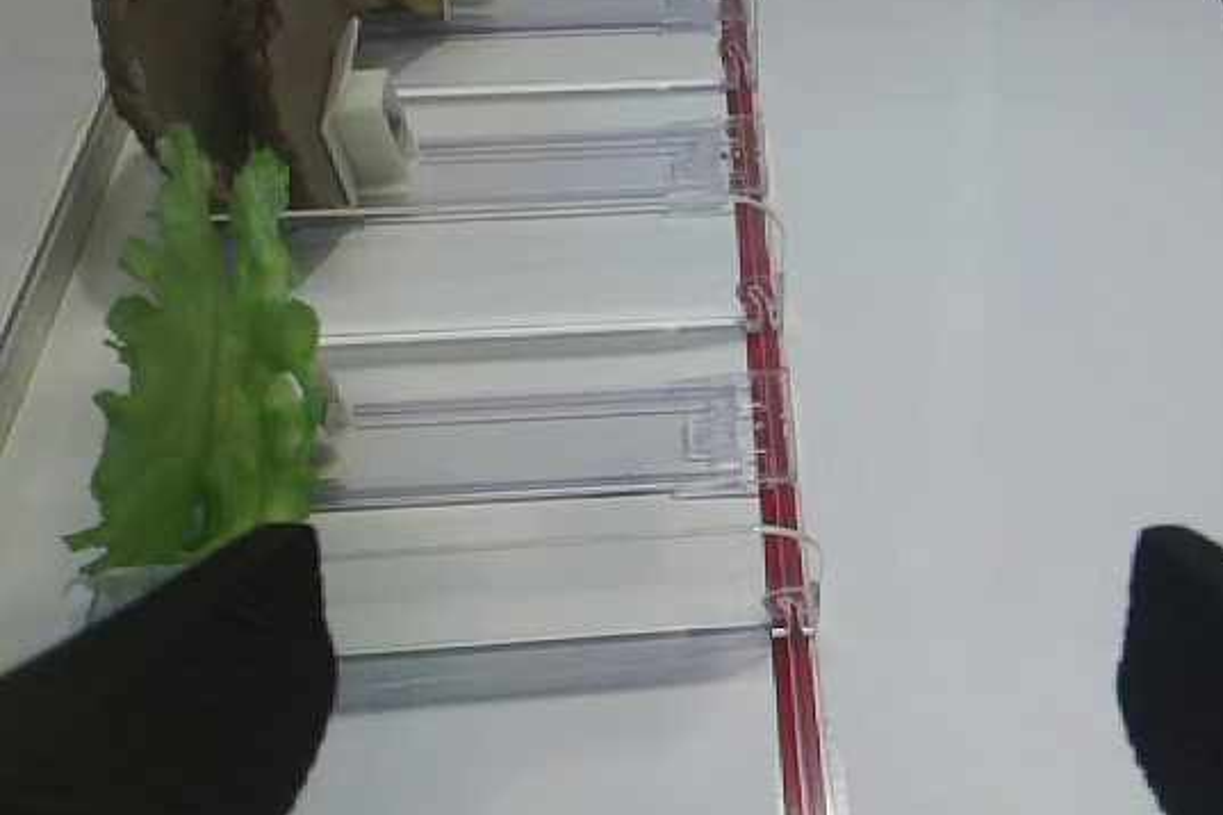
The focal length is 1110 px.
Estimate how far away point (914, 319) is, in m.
0.36
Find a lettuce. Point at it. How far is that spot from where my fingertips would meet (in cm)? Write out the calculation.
Where the fingertips would meet: at (731, 578), depth ~ 12.2 cm
Lettuce: at (206, 374), depth ~ 25.2 cm
Forward = object depth - fingertip depth = 25.2 - 12.2 = 13.0 cm
Right of the fingertips ~ -11.9 cm
Down from the fingertips ~ -2.0 cm
Straight-line distance = sqrt(forward**2 + right**2 + down**2) = sqrt(13.0**2 + (-11.9)**2 + (-2.0)**2) = 17.7 cm
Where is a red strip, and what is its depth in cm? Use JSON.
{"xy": [766, 401], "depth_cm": 34.2}
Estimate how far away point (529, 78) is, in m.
0.43
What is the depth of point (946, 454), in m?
0.33
